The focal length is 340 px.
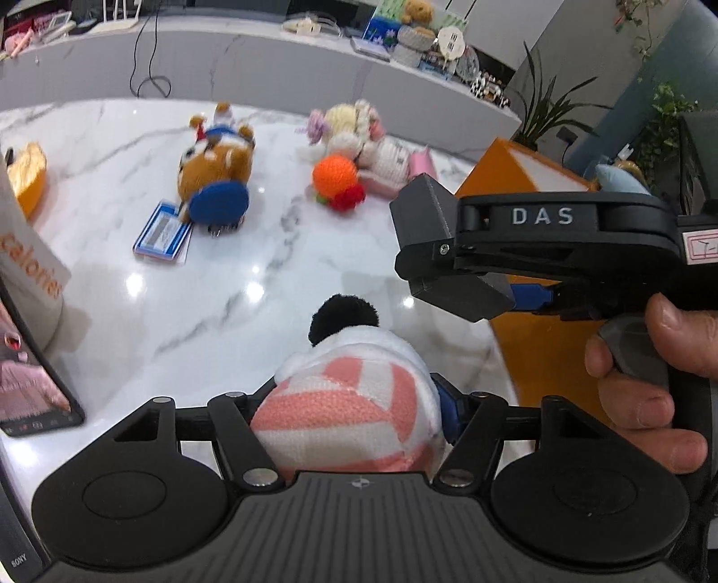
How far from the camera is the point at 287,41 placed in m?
0.876

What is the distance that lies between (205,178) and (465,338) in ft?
0.833

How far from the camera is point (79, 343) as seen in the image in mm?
167

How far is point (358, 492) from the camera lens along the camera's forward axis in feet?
0.184

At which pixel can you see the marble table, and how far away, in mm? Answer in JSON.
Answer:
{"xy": [135, 314], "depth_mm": 195}

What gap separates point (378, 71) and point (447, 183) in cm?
91.5

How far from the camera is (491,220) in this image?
104mm

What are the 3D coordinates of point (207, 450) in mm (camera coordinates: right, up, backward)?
(-90, -89, -168)

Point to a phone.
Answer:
(32,381)

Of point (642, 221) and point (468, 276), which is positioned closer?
point (642, 221)

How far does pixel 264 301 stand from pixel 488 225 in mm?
177

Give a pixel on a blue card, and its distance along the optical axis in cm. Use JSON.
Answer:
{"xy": [164, 233], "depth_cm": 23.1}

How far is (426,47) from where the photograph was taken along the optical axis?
1.024 meters

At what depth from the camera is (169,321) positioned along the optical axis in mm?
203

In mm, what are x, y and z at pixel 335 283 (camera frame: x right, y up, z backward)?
(-20, 13, -271)

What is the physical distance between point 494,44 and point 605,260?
1.646m

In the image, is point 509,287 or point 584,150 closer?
point 509,287

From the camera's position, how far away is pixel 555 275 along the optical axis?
115mm

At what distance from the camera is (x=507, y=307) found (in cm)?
19.7

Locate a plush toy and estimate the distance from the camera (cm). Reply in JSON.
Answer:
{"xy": [346, 403], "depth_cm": 8.4}

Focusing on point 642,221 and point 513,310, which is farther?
point 513,310
